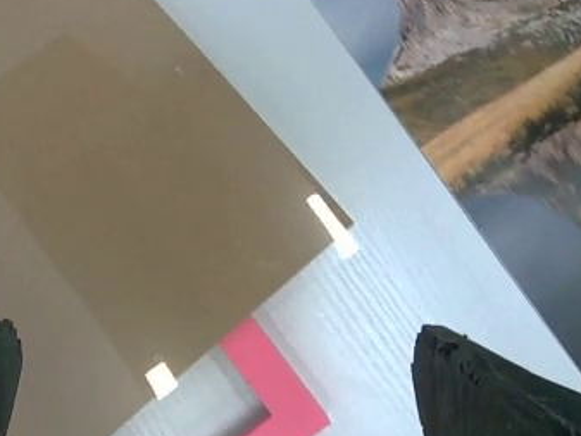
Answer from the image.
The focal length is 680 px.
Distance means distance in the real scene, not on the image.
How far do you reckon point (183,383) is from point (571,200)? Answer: 21.8 cm.
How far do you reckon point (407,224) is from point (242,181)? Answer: 8.7 cm.
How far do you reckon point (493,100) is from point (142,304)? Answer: 20.7 cm.
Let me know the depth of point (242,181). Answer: 34.5 cm.
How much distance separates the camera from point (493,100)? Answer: 35.6 cm.
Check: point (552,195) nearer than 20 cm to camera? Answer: No.
